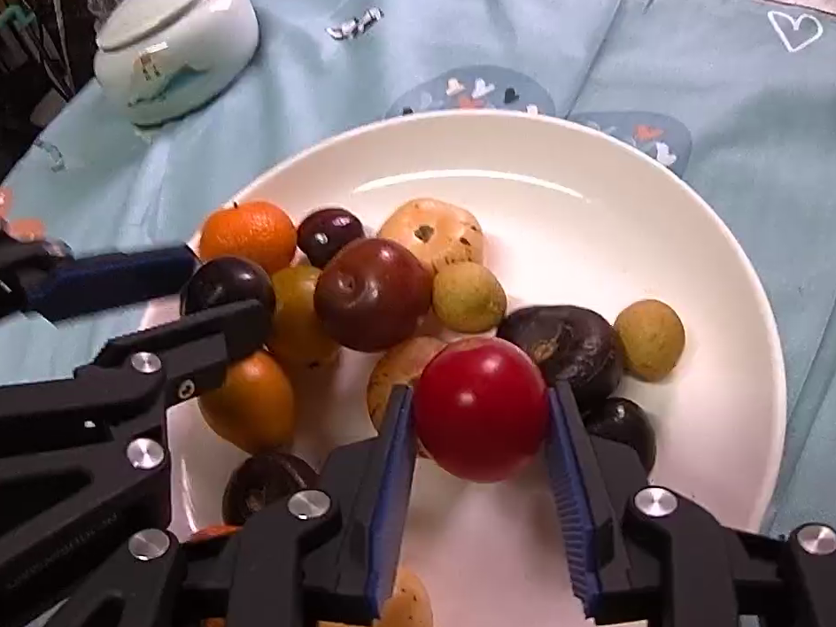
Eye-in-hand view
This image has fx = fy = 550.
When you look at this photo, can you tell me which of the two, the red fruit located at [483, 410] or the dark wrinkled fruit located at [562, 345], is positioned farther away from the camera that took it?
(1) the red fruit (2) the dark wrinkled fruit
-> 2
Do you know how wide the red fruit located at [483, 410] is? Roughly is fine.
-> 3 cm
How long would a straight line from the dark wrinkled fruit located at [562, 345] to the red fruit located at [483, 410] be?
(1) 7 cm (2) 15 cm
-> 1
